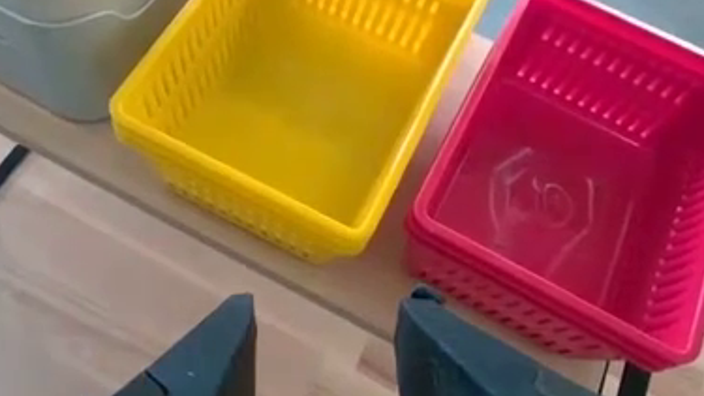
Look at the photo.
Is point (85, 355) farther from the camera than point (359, 274)? (yes/no)
yes

In this picture, how far from the camera is the shelf seen at (290, 280) (inches)? Digits only.
11.5

Would point (194, 228) be more than 30 in from the camera in this shot? (yes/no)
no

Find the distance between point (470, 2) and the camera. Give it in inches. Digits only.
11.9

How far from the camera would you say point (652, 177) is (inches)? Digits only.
13.2

Point (395, 14) is how far from the camera (inches)? Digits only.
12.6

Estimate the true distance between point (472, 218) and the shelf seen at (290, 280). Give it in inches. Digits only.
3.7

Compute the norm of the vector from point (359, 274) to point (194, 228). Give it in inches. Digits only.
3.3

